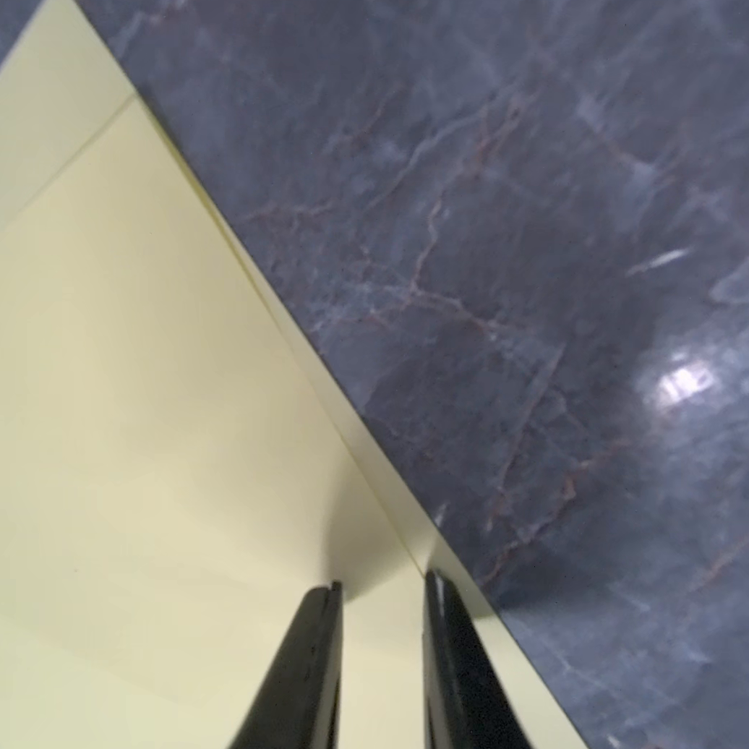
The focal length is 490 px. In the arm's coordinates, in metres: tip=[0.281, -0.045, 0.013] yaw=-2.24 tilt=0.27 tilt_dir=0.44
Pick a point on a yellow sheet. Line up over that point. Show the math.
Yellow sheet: at (70, 468)
Spot straight below the gripper: (386, 600)
Gap right in the picture ≈ -0.074 m
Gap up in the picture ≈ 0.019 m
Picture right, in the arm's axes = (cos(yaw), sin(yaw)) = (cos(-2.24), sin(-2.24)) = (-0.620, -0.784)
Picture up, in the arm's axes = (-sin(yaw), cos(yaw)) = (0.784, -0.620)
Move = gap right * picture right + gap up * picture up = -0.074 * (-0.620, -0.784) + 0.019 * (0.784, -0.620) = (0.061, 0.046) m
New position = tip + move = (0.281, -0.045) + (0.061, 0.046) = (0.342, 0.001) m
Distance to move = sqrt(0.061^2 + 0.046^2) = 0.076 m
Lined up before the move (within 0.02 m)? 0.076 >= 0.02, so no
